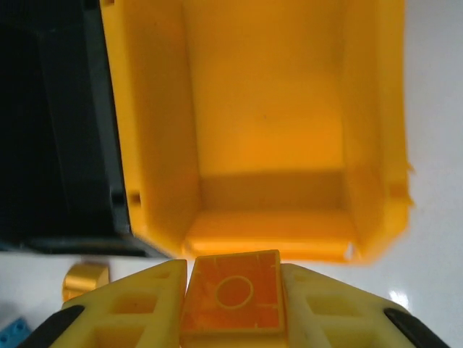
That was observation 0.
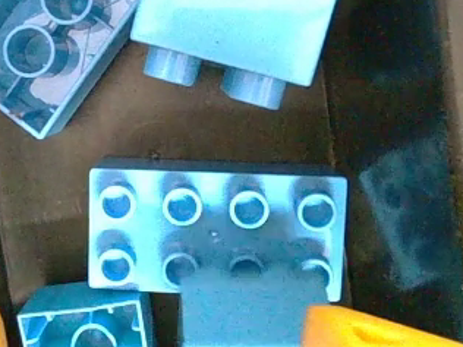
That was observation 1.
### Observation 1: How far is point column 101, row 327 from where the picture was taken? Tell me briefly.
14.5 cm from the camera.

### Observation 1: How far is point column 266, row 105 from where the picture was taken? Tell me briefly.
10.1 cm from the camera.

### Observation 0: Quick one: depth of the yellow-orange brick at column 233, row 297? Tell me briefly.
Looks like 7.5 cm.

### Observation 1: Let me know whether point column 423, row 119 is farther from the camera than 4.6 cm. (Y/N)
Y

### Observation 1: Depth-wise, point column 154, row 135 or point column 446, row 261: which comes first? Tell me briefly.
Closer: point column 446, row 261

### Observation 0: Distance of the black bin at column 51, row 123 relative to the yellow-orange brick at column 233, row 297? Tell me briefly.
22.1 cm or so.

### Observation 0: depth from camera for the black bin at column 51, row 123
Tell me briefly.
Depth: 22.6 cm.

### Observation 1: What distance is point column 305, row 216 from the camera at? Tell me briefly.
Somewhere near 14.5 cm.

